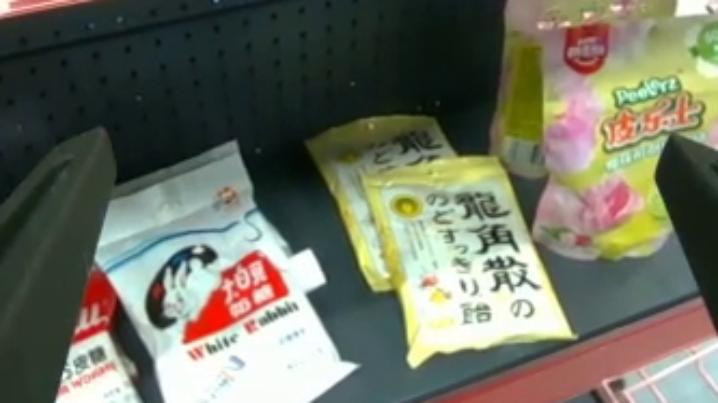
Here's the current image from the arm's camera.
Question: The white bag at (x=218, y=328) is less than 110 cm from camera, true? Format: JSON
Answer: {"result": true}

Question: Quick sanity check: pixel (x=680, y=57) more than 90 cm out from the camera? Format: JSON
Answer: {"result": false}

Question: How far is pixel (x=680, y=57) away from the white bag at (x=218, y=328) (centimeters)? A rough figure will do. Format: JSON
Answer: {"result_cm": 39}

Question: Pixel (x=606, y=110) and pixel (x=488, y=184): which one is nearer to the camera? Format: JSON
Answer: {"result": "pixel (x=606, y=110)"}

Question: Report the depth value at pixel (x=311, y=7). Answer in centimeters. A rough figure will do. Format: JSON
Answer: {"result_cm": 60}

